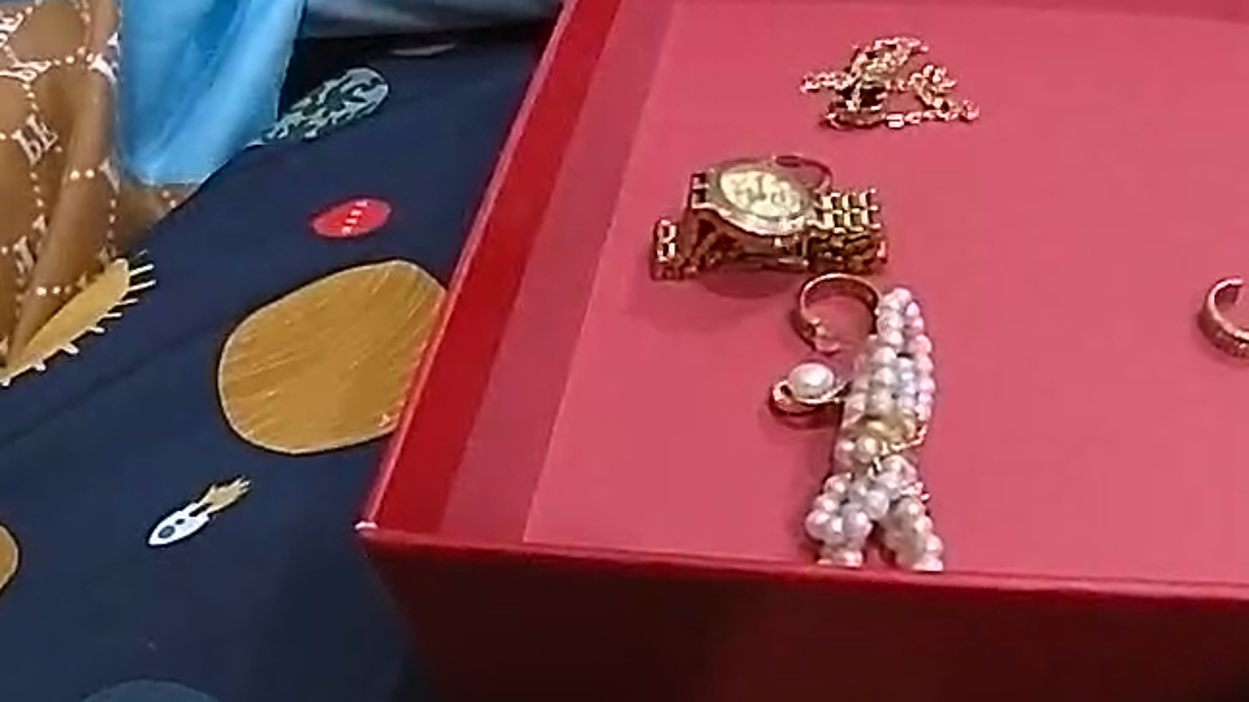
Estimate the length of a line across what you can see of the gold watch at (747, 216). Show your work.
Physical size ≈ 4.1 cm
Endpoints: (668, 218), (880, 213)
Apparent size = √((880 - 668)² + (218 - 213)²) = 212 px
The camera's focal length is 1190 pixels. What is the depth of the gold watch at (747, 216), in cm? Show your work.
Distance = focal length · physical size / apparent size = 1190 · 4.1 / 212 = 23.0 cm
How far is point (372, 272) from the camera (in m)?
0.257
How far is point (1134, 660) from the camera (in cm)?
12.3
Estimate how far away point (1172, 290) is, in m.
0.205
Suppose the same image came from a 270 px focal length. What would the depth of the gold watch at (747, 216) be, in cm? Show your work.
Distance = focal length · physical size / apparent size = 270 · 4.1 / 212 = 5.2 cm
